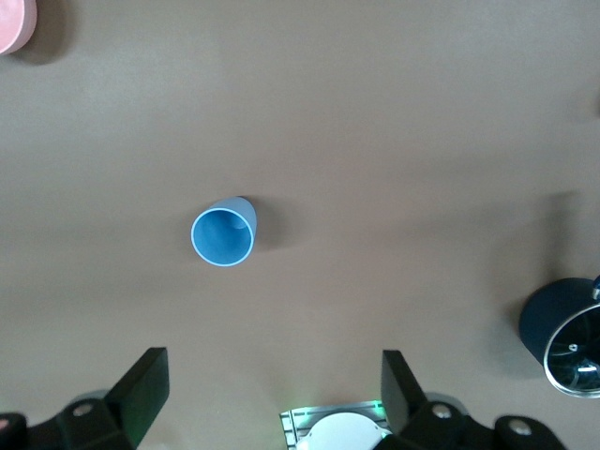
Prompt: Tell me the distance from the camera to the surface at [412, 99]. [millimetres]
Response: 497 mm

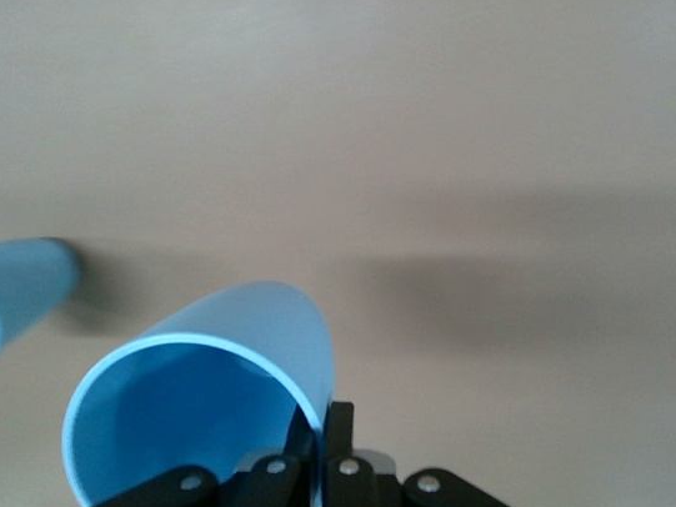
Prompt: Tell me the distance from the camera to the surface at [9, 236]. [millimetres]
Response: 416 mm

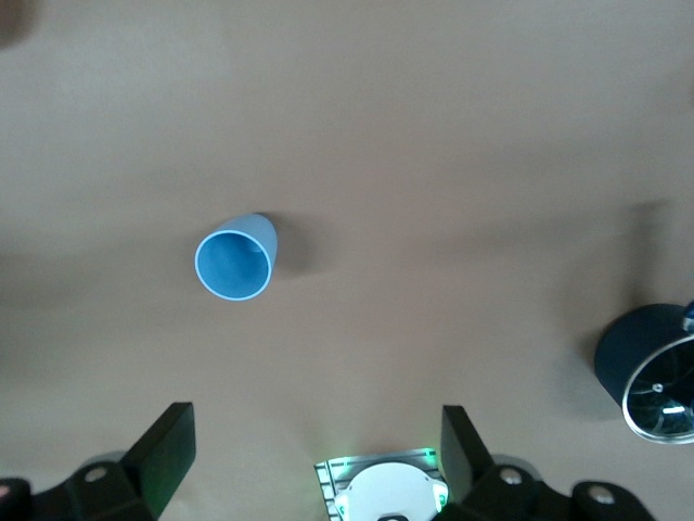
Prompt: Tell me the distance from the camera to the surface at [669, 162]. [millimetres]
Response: 492 mm

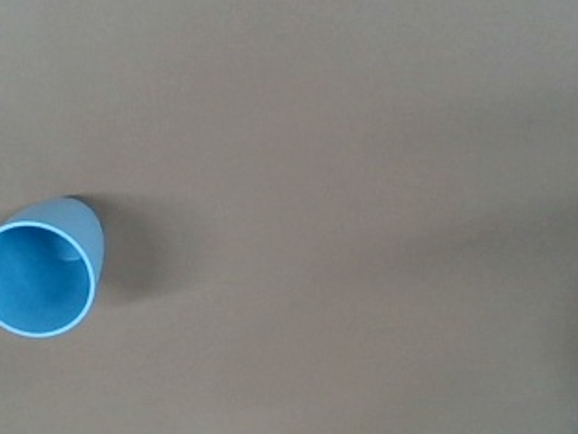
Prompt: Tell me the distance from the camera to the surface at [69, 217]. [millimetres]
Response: 467 mm

